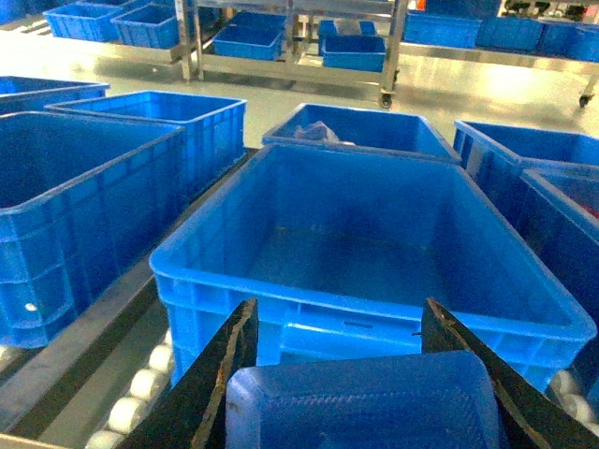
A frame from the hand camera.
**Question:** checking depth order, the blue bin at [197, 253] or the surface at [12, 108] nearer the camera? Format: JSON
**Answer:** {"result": "blue bin at [197, 253]"}

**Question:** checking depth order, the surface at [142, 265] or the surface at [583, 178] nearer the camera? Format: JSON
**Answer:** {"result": "surface at [142, 265]"}

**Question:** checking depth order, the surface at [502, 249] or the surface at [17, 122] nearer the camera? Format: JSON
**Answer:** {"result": "surface at [502, 249]"}

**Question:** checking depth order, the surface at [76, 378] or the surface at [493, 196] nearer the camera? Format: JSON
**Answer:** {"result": "surface at [76, 378]"}

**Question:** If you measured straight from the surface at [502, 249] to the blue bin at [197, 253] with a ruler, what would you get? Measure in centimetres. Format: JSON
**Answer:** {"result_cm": 30.6}

